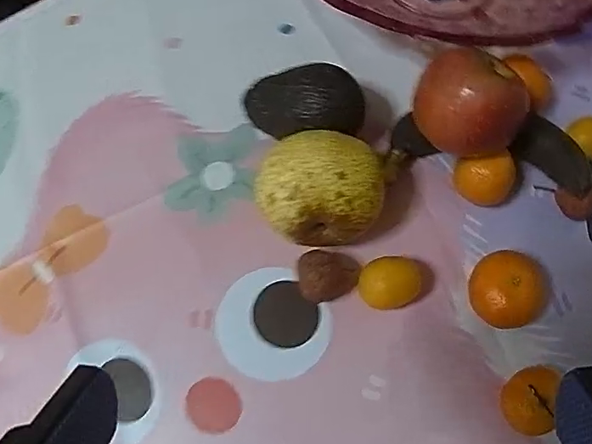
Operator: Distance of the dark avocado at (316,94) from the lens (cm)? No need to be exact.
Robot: Looks like 31 cm.
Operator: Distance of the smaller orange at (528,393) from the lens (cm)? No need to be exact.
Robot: Looks like 26 cm.
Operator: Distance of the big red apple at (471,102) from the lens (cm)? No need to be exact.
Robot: Looks like 27 cm.
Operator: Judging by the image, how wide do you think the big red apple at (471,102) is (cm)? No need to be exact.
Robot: About 6 cm across.
